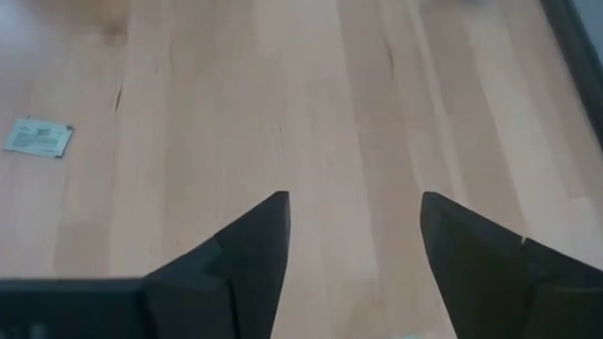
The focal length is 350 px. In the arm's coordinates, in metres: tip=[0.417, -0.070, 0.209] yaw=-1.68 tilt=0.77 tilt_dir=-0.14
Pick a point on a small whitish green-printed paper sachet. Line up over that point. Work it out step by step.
Small whitish green-printed paper sachet: at (37, 138)
Where the gripper would land: (326, 271)
Gap right in the image: about -0.284 m
Gap up in the image: about 0.123 m
Image right, in the arm's axes = (cos(yaw), sin(yaw)) = (cos(-1.68), sin(-1.68)) = (-0.109, -0.994)
Image up, in the arm's axes = (-sin(yaw), cos(yaw)) = (0.994, -0.109)
Move = gap right * image right + gap up * image up = -0.284 * (-0.109, -0.994) + 0.123 * (0.994, -0.109) = (0.153, 0.269) m
Target = tip + move = (0.417, -0.070) + (0.153, 0.269) = (0.570, 0.199) m
Length of the move = sqrt(0.153^2 + 0.269^2) = 0.309 m
Already lined up (within 0.02 m)? 0.309 >= 0.02, so no
